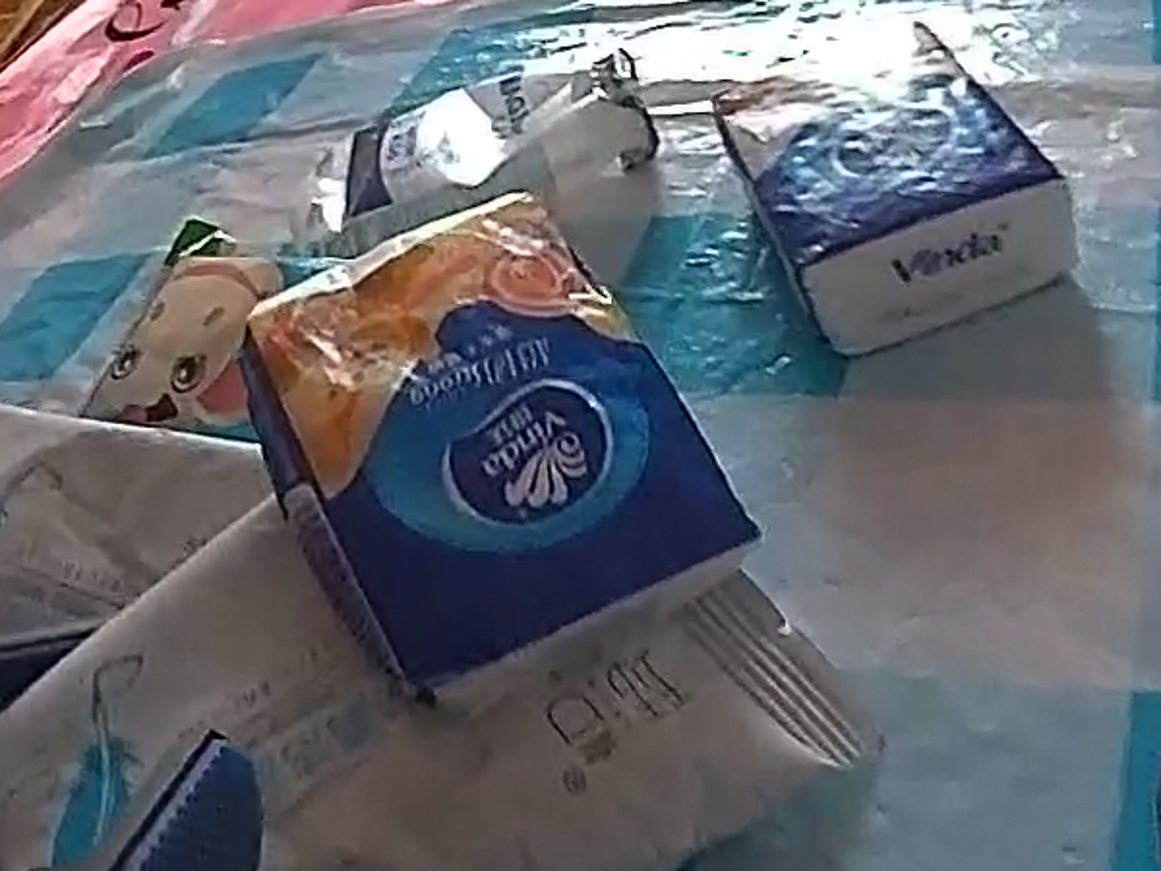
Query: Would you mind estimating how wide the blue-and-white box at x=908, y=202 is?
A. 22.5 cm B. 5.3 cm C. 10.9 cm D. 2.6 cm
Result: B
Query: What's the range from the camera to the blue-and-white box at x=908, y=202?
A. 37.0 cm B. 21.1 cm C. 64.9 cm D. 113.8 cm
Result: B
